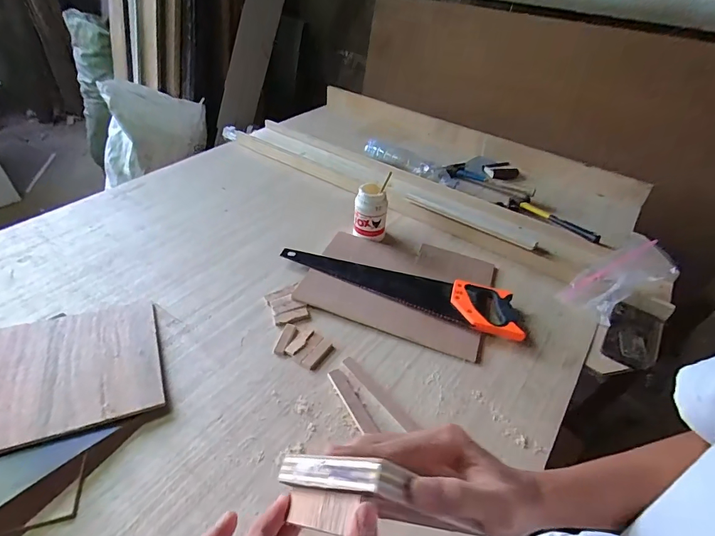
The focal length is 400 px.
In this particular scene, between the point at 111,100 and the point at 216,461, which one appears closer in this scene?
the point at 216,461

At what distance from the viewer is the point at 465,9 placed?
140.1 centimetres

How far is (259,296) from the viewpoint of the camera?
2.725 ft

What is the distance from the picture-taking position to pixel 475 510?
22.9cm

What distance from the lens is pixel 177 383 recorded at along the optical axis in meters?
0.663

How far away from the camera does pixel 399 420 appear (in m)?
0.634

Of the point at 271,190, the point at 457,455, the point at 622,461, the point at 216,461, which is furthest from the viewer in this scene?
the point at 271,190

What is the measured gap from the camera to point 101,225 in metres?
0.981

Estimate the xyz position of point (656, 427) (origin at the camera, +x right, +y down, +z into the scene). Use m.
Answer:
(1.015, 0.540, 1.351)

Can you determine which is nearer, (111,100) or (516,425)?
(516,425)

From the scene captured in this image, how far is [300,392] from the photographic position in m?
0.667

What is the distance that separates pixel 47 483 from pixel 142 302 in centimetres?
32.9

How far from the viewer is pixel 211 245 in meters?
0.951

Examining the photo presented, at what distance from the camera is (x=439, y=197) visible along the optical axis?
1.069 meters

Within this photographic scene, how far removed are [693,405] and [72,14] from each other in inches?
116.95

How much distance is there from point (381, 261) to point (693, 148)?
1180 millimetres

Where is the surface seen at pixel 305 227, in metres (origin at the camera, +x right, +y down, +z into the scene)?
(-0.132, -0.102, 1.015)

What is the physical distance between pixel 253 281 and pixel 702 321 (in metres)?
1.348

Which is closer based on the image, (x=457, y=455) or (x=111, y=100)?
(x=457, y=455)

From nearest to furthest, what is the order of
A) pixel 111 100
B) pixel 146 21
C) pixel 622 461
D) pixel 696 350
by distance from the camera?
pixel 622 461 → pixel 696 350 → pixel 111 100 → pixel 146 21

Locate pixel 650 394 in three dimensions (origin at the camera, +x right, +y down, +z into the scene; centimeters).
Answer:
(99.9, 43.2, 135.7)

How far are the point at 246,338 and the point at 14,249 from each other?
1.949 feet

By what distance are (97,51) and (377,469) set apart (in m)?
2.724
